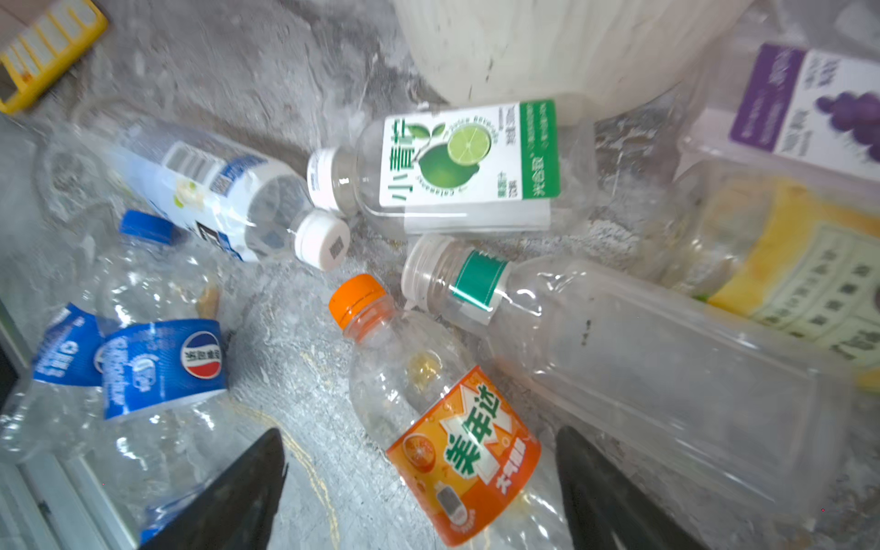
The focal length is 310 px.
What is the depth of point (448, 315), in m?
0.156
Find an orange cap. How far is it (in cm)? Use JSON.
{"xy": [362, 289], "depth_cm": 15.8}
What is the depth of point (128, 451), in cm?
15.4
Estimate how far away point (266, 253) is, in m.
0.181
